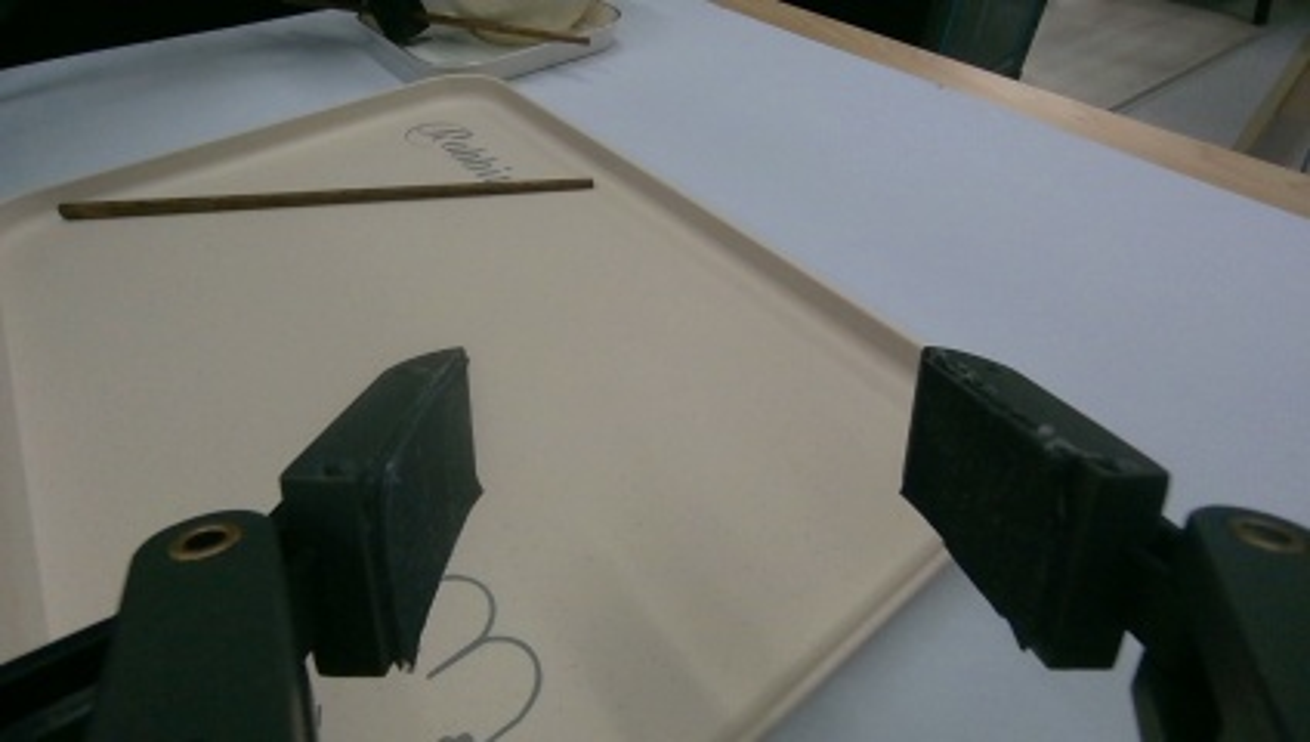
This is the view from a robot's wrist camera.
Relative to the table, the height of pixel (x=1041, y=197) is 0 millimetres.
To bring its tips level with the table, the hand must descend 87 millimetres.
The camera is 171 millimetres above the table.
